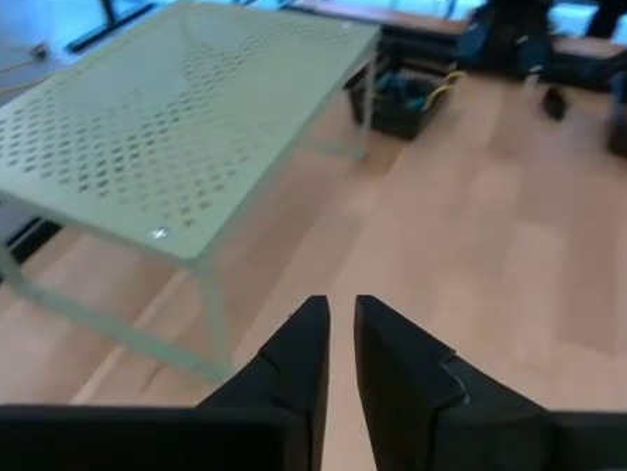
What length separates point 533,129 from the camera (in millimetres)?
589

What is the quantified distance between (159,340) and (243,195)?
173mm

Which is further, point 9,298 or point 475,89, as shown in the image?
point 475,89

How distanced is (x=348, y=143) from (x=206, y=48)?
218mm

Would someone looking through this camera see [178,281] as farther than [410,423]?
Yes

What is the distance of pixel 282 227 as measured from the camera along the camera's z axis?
0.468 m

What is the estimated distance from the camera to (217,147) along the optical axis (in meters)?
0.309

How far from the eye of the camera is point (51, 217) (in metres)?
0.278

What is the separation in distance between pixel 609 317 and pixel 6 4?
392.5cm

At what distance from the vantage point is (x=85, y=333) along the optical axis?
38.1cm

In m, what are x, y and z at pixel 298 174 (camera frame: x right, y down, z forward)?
(-0.018, -0.071, 0.528)

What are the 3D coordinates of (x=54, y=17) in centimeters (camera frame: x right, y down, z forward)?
(-169.3, -142.1, 288.8)

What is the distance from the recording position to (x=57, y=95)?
35.7cm

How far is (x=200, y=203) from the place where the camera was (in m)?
0.270

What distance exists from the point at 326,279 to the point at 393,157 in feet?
0.664

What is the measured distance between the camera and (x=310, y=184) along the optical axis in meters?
0.516

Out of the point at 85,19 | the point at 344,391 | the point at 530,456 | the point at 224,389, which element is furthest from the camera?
the point at 85,19

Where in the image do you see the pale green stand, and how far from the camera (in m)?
(158, 120), 0.333 m
